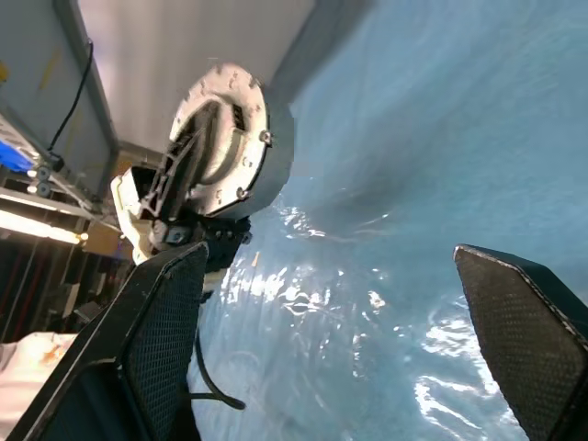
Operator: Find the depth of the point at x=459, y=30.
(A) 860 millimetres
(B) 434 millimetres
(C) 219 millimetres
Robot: C
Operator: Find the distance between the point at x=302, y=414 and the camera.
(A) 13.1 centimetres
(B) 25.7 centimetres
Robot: B
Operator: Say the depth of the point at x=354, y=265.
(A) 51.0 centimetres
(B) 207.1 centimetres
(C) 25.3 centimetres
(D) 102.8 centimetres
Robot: C
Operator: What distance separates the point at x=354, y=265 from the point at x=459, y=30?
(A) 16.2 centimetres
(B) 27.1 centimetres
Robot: A
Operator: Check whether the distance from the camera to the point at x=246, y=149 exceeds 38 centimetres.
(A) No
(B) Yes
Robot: A
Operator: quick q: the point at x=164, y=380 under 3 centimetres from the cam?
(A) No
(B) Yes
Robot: A
